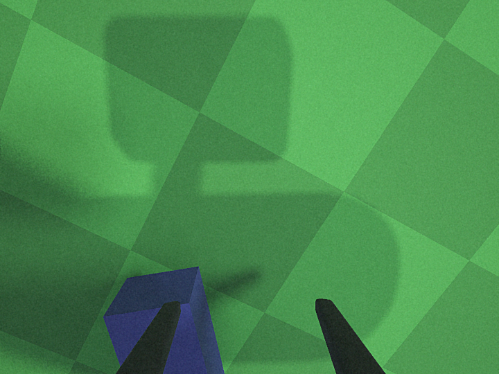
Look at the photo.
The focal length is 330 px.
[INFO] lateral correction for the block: left
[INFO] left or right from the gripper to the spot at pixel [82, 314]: left
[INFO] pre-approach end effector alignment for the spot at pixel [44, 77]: left 0.063 meters and up 0.063 meters
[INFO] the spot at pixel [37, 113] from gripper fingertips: 0.089 meters
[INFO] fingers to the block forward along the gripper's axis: 0.009 meters
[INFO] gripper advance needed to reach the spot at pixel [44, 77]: 0.028 meters
